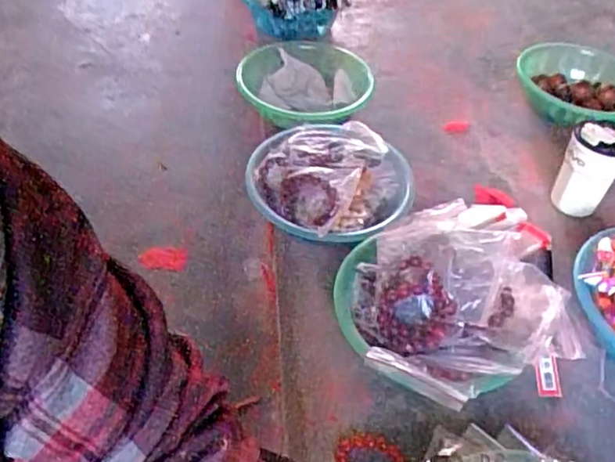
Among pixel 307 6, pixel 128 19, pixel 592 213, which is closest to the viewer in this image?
pixel 592 213

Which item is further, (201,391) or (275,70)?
(275,70)

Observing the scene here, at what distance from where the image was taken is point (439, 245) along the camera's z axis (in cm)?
73.3

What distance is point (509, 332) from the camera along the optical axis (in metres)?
0.654

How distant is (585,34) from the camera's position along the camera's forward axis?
4.643 feet

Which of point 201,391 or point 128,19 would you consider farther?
point 128,19

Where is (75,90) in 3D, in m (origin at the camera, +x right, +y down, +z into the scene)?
(-0.633, -0.383, 1.635)

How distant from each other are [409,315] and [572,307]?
0.760 ft

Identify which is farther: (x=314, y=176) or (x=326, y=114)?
(x=326, y=114)

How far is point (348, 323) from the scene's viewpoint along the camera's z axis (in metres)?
0.719

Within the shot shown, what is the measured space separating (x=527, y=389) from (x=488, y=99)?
24.99 inches

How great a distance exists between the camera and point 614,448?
0.678 metres

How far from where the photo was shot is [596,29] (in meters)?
1.403

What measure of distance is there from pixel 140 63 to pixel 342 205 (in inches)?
40.61

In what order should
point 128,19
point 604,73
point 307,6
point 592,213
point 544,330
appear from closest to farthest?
point 544,330, point 592,213, point 604,73, point 307,6, point 128,19

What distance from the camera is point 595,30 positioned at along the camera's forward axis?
140.5 cm

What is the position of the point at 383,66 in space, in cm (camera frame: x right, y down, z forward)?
(16.3, -35.2, 127.9)

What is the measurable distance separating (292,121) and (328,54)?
210 mm

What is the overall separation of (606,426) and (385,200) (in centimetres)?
41.2

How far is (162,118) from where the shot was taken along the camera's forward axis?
148.9cm

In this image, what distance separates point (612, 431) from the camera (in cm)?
69.2

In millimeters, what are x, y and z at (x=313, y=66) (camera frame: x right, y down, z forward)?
(11, -319, 1166)

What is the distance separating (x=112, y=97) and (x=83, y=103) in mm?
84
